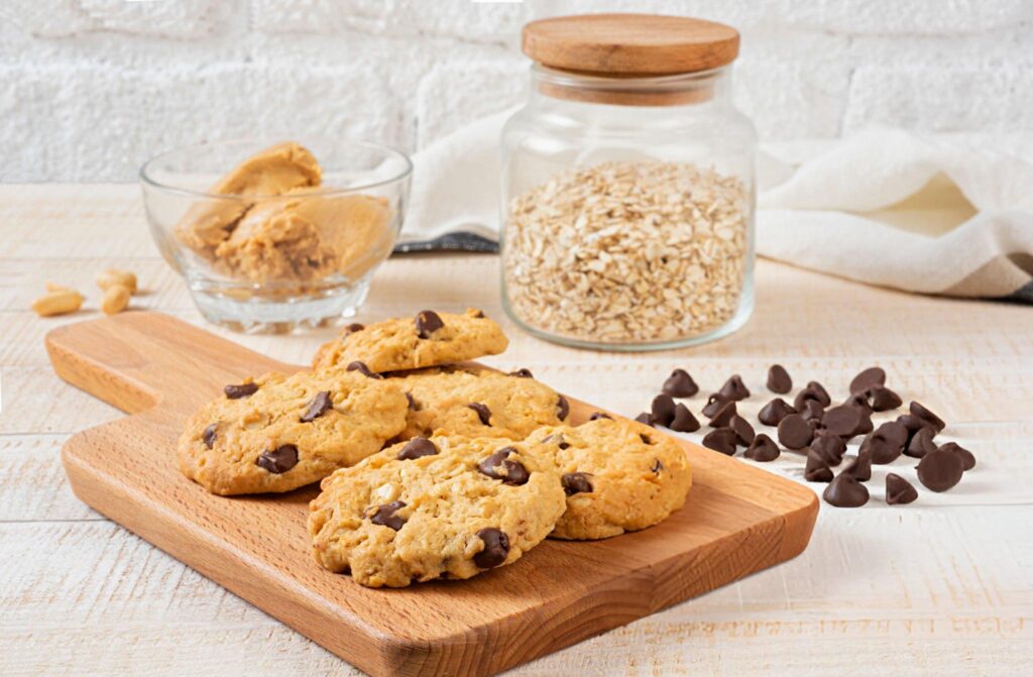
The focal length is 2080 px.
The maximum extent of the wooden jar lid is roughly 7.1 centimetres.
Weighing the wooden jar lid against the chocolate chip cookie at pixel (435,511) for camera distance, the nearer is the chocolate chip cookie.
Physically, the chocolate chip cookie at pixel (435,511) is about 6.5 centimetres in length.
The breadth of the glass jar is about 8.5 centimetres.
